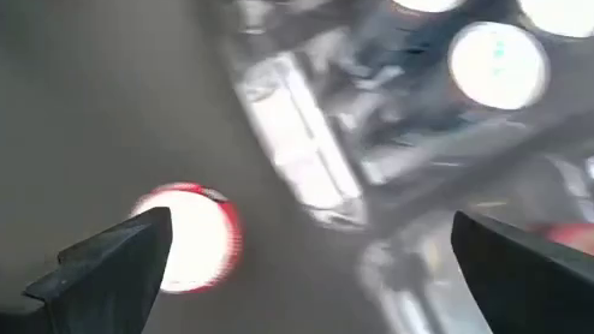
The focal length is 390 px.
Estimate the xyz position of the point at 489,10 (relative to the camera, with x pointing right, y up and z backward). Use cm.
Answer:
(12.5, 10.2, -25.4)

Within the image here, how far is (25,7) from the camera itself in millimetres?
340

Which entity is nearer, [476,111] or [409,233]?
[476,111]

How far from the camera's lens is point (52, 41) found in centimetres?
34.0

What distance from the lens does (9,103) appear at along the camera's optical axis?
330 mm

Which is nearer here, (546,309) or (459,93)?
(546,309)

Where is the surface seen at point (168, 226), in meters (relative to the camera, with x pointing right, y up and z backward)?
(-0.035, -0.016, -0.106)

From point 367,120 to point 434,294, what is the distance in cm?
16.7

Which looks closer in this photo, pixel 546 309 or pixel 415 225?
pixel 546 309

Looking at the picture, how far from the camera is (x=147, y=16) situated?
35.2 cm

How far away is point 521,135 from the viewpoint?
1.251 feet

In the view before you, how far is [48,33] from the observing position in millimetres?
340

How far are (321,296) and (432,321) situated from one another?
101 millimetres

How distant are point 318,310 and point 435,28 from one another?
0.799 feet

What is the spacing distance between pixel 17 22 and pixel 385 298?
0.417 meters

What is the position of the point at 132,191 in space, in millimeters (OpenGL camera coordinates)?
(-144, -22, -336)

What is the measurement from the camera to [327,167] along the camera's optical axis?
1.172 feet

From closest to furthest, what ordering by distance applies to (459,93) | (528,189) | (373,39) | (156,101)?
(459,93) < (373,39) < (156,101) < (528,189)

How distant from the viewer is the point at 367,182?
36.0 cm

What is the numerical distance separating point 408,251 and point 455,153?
0.102m

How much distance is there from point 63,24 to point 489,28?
1.155 feet

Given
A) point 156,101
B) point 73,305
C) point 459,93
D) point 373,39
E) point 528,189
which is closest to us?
point 73,305

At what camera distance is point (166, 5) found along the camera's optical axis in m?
0.355
